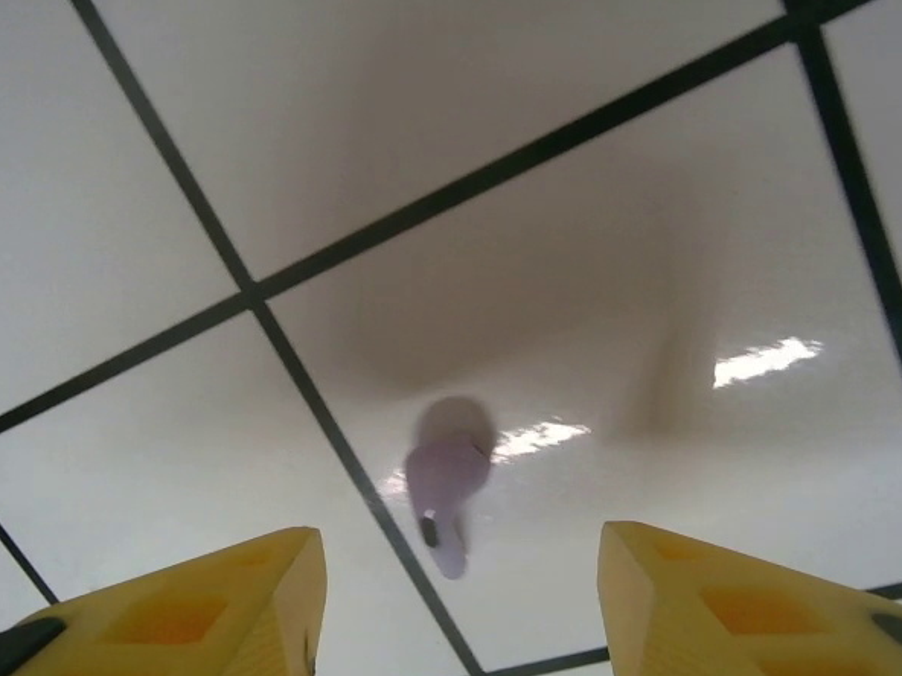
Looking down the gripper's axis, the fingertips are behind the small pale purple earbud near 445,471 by 1 in.
